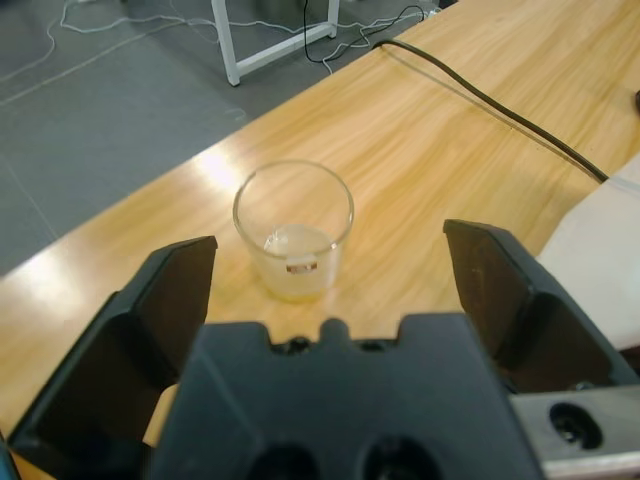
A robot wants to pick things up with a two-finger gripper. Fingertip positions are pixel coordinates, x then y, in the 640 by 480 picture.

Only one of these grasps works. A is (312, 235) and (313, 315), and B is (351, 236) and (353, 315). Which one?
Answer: A

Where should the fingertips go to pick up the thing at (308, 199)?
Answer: [[231, 223], [359, 215]]

